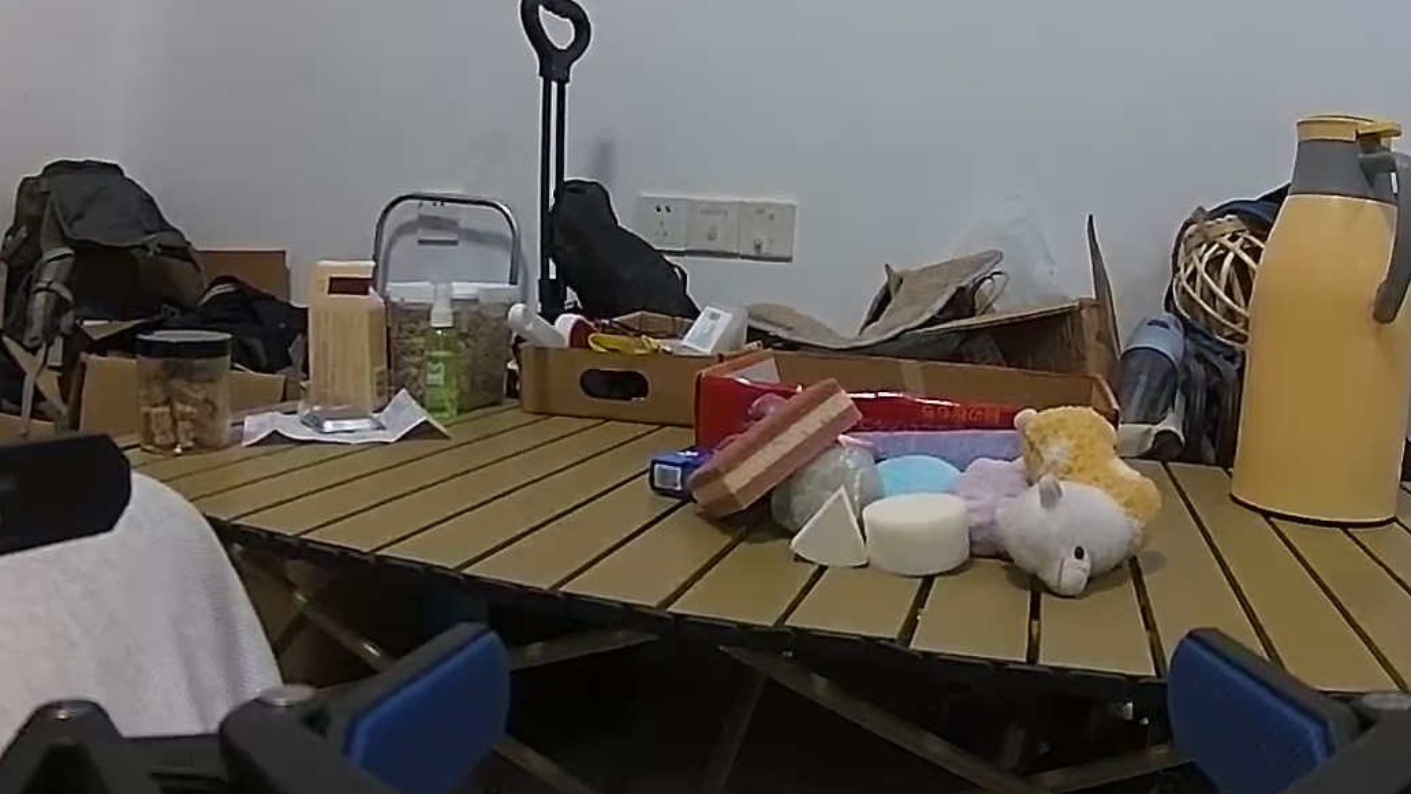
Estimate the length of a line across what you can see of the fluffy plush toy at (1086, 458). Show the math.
Physical span: about 9.5 cm
Opposite edges: (1017, 424), (1159, 494)
Span in the image = sqrt((1159 - 1017)^2 + (494 - 424)^2) = 158 px
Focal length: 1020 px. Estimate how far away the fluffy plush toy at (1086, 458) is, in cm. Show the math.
Depth = focal length * physical span / span in the image = 1020 * 9.5 / 158 = 61.3 cm
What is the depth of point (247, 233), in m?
1.710
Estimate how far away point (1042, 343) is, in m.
1.122
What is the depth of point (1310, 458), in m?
0.704
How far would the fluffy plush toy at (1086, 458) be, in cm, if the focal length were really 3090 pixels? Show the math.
Depth = focal length * physical span / span in the image = 3090 * 9.5 / 158 = 185.8 cm
